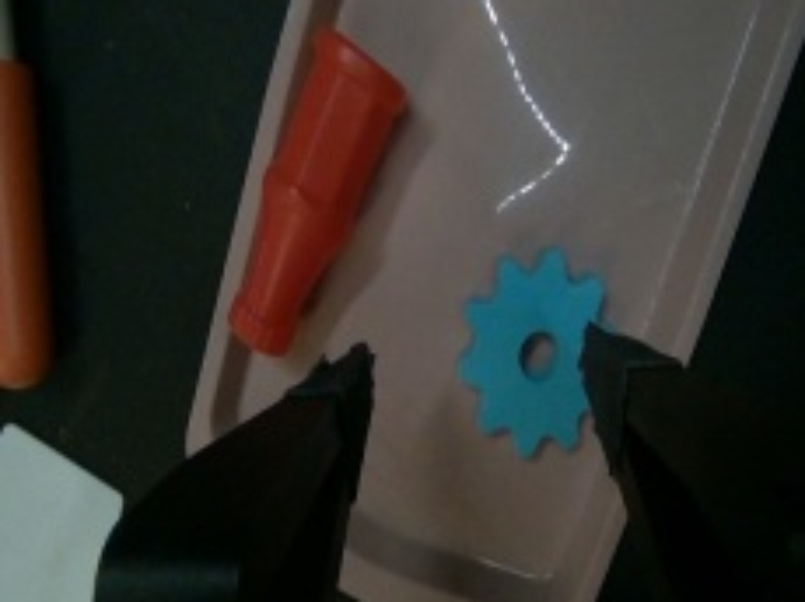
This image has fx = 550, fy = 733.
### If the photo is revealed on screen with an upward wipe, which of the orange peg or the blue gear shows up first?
the blue gear

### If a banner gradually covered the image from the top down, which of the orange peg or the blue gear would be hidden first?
the orange peg

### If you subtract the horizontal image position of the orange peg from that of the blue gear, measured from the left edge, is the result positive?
yes

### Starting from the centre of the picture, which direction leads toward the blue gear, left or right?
right

